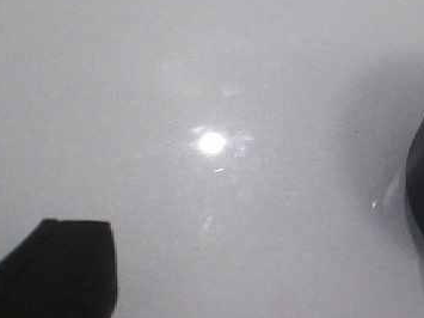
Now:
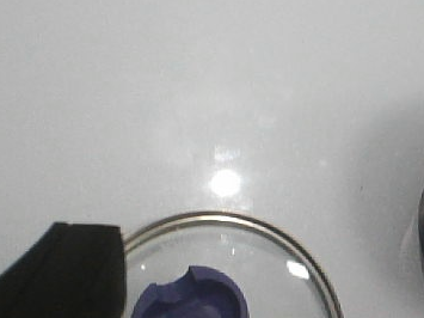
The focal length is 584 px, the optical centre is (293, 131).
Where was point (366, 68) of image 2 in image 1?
[366, 25]
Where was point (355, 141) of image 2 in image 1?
[351, 90]
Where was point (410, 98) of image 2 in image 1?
[405, 56]
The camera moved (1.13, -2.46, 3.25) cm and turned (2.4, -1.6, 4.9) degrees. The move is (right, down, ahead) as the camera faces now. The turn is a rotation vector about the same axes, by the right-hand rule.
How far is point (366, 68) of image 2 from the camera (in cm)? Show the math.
Same point in image 1: (366, 25)
Lens distortion: small
Without the rotation = (366, 25) rotated by (-2.4, 1.6, -4.9) degrees = (374, 43)
Disparity in y = 43 − 68 = -25 px
Pixels from centre = 43 − 131 = -88 px
Depth = (focal length × move down − pixels from centre × move ahead) ÷ disparity = (584 × (-2.46) − (-88) × 3.25) ÷ (-25) = (-1436.64 − (-286)) ÷ (-25) = -1150.64 ÷ (-25) = 46.0 cm
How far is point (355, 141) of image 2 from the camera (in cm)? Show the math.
Same point in image 1: (351, 90)
Lens distortion: small
Without the rotation = (351, 90) rotated by (-2.4, 1.6, -4.9) degrees = (365, 109)
Disparity in y = 109 − 141 = -32 px
Pixels from centre = 109 − 131 = -22 px
Depth = (focal length × move down − pixels from centre × move ahead) ÷ disparity = (584 × (-2.46) − (-22) × 3.25) ÷ (-32) = (-1436.64 − (-71.5)) ÷ (-32) = -1365.14 ÷ (-32) = 42.7 cm
